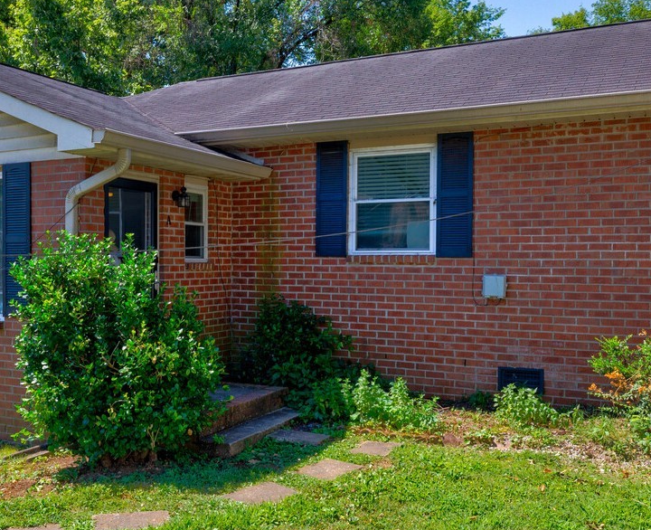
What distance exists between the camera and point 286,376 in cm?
809

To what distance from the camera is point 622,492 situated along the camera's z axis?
5.12 meters

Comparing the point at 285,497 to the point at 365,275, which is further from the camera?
the point at 365,275

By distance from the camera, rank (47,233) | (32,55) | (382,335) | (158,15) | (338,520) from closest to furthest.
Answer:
1. (338,520)
2. (47,233)
3. (382,335)
4. (32,55)
5. (158,15)

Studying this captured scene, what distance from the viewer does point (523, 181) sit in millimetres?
7918

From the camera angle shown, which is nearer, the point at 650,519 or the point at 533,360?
the point at 650,519

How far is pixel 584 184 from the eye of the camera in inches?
304

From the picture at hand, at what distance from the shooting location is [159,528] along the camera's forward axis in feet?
14.3

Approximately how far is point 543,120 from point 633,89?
912 mm

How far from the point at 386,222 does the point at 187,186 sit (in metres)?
2.39

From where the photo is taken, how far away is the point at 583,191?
7.72 m

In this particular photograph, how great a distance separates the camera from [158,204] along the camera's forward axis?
7911mm

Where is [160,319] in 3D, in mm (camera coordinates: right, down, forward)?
(-1395, 462, 5964)

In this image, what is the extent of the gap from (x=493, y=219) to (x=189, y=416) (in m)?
4.10

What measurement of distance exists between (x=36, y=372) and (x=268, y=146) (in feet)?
14.4

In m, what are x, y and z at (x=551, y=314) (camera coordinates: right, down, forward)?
(2.35, 0.52, 7.80)

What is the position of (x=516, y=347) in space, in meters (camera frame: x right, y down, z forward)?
(2.02, 0.89, 7.90)

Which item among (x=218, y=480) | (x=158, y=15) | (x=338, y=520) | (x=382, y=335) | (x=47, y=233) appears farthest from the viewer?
(x=158, y=15)

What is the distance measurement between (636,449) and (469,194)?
3142 millimetres

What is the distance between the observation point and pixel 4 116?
7.06m

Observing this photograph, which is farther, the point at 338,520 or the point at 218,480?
the point at 218,480

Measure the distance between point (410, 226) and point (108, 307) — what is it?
386cm

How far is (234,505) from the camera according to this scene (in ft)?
15.7
